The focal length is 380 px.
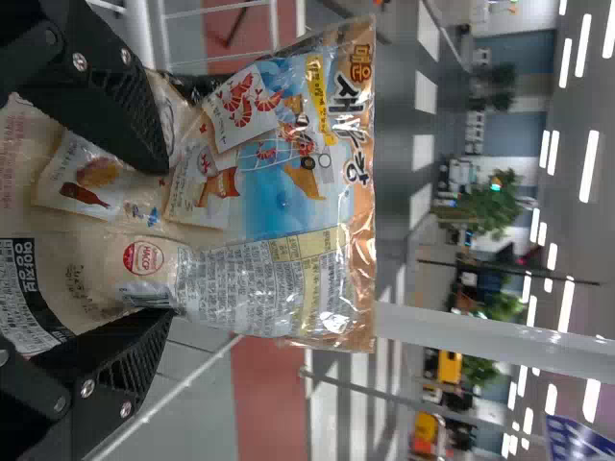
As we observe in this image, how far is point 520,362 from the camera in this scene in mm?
182

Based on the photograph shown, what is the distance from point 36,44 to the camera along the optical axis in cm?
8.9

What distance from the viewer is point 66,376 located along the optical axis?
110 millimetres

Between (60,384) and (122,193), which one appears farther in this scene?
(122,193)

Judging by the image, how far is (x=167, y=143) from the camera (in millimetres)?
151

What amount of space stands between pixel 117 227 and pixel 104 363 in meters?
0.054

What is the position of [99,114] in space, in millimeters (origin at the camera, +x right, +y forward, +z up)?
(-69, 122, 37)

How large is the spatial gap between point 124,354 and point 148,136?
7.9cm

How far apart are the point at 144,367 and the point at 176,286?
0.033 metres

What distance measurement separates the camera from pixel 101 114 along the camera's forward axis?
0.122 metres

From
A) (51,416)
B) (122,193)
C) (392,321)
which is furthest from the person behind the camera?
(392,321)

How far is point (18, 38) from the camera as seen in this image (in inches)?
3.27

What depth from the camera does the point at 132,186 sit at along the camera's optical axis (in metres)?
0.153

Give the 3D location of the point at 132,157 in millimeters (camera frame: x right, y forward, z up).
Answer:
(-69, 145, 27)

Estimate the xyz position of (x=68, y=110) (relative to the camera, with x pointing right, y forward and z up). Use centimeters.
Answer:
(-7.7, 11.9, 3.7)

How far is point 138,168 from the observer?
0.489 ft

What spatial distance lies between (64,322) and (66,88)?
91 mm

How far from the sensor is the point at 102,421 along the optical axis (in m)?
0.122

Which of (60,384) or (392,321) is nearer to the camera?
(60,384)

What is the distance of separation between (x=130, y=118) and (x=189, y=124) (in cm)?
2.9

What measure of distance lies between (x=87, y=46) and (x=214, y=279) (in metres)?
0.090

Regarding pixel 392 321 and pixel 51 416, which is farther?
pixel 392 321

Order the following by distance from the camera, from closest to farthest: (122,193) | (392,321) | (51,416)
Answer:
(51,416) → (122,193) → (392,321)
